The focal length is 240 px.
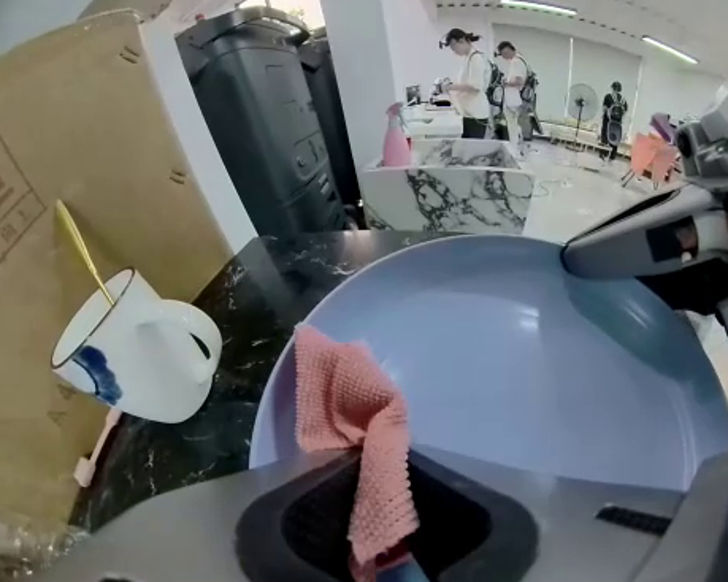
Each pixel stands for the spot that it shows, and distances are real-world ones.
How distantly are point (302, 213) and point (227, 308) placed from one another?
0.64 m

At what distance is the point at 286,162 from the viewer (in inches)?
27.29

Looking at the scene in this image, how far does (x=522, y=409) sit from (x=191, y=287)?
0.32 meters

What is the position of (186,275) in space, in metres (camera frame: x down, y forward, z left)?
(-0.023, 0.232, 0.192)

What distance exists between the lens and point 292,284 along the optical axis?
0.730 ft

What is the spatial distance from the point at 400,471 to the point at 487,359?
0.10 metres

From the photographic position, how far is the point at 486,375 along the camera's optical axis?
0.432ft

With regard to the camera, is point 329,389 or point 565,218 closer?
point 329,389

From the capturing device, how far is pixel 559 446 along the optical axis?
0.300 ft

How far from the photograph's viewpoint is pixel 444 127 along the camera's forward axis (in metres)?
1.28

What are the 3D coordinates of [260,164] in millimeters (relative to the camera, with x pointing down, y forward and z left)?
(-371, 647, 295)

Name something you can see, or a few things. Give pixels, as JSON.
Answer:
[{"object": "white mug", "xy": [138, 356]}]

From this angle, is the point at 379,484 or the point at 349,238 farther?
the point at 349,238

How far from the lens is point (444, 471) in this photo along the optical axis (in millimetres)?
65

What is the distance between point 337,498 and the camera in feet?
0.22

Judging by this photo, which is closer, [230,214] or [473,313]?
[473,313]

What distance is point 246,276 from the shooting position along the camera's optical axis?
0.25 meters

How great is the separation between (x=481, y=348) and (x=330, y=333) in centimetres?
9.7
